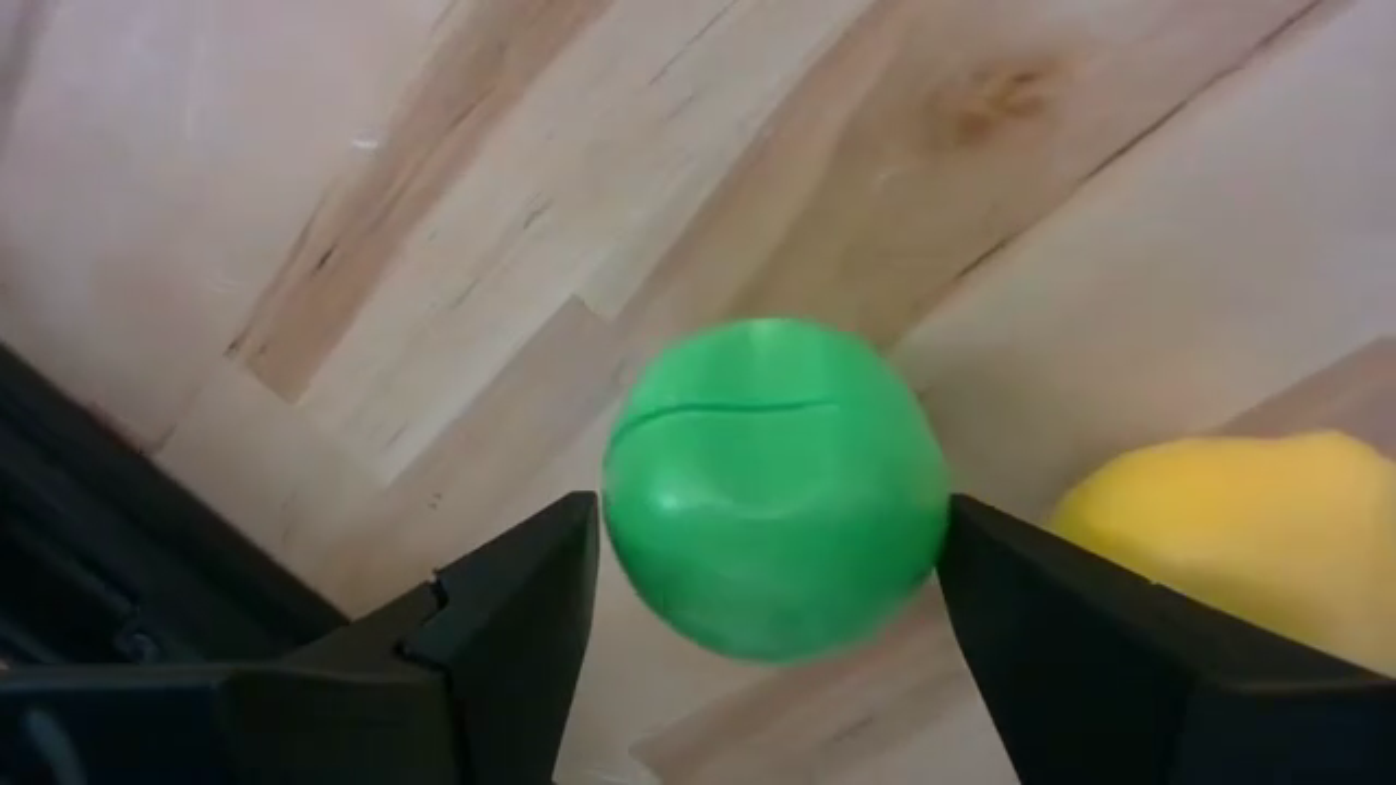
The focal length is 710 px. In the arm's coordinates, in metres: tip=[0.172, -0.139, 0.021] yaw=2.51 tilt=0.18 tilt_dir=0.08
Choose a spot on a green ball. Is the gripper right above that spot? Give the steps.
Green ball: at (773, 485)
Where the gripper would land: (769, 522)
Error right in the image ~ 0.001 m
Error up in the image ~ 0.018 m
Image right, in the arm's axes = (cos(yaw), sin(yaw)) = (cos(2.51), sin(2.51)) = (-0.807, 0.590)
Image up, in the arm's axes = (-sin(yaw), cos(yaw)) = (-0.590, -0.807)
Move = error right * image right + error up * image up = 0.001 * (-0.807, 0.590) + 0.018 * (-0.590, -0.807) = (-0.011, -0.014) m
Target = tip + move = (0.172, -0.139) + (-0.011, -0.014) = (0.161, -0.153) m
Length of the move = sqrt((-0.011)**2 + (-0.014)**2) = 0.018 m
Lined up (within 0.02 m)? 0.018 < 0.02, so yes
